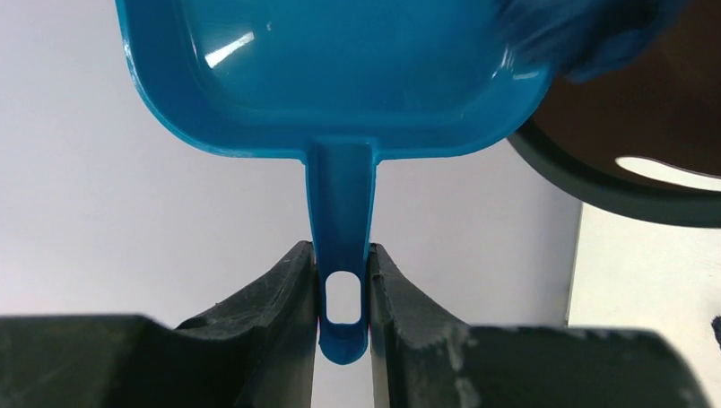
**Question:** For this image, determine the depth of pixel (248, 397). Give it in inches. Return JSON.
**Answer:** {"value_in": 2.4}

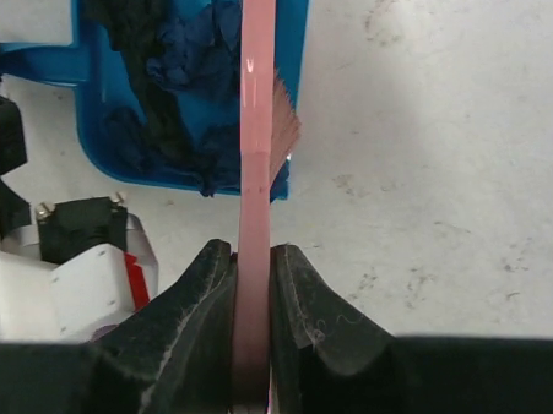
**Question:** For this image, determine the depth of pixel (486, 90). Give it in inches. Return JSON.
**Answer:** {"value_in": 10.5}

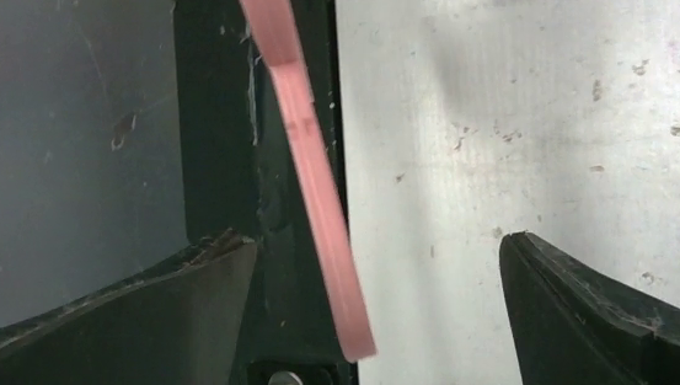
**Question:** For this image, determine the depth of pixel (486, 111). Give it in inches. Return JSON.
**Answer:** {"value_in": 12.1}

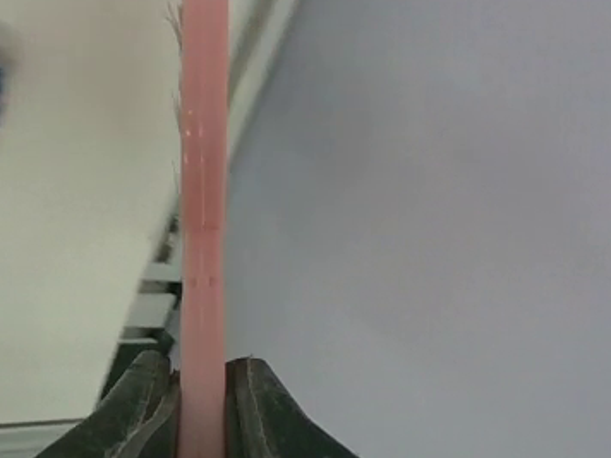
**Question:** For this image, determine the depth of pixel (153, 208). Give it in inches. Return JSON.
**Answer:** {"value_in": 12.3}

